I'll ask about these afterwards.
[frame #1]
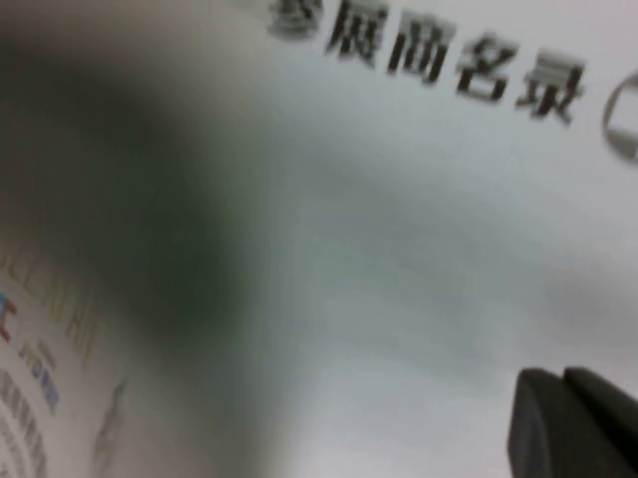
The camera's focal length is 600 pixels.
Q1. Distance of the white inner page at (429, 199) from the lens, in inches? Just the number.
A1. 5.9

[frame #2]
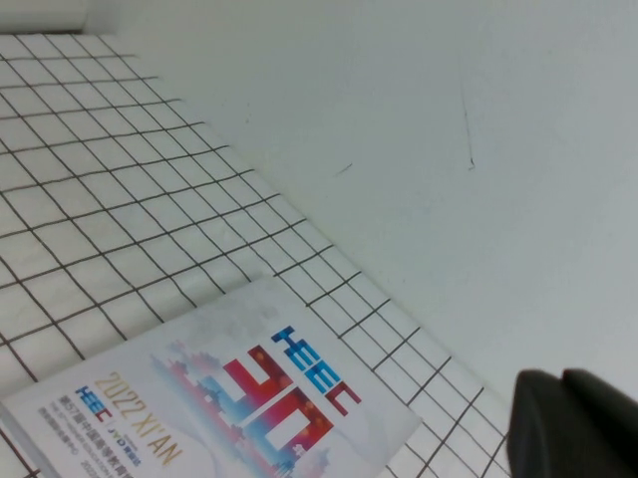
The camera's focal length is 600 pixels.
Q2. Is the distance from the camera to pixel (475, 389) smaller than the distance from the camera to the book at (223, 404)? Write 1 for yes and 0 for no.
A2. 0

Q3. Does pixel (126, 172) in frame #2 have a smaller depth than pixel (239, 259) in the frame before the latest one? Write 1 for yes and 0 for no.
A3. 0

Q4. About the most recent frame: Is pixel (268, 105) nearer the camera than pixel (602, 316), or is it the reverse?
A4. pixel (602, 316)

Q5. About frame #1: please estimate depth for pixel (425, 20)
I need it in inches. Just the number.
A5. 5.7

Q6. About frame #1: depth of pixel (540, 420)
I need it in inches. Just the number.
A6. 3.8

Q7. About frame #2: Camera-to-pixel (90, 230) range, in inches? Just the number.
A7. 21.7

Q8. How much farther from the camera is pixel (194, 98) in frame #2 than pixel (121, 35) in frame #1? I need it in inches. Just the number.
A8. 23.6

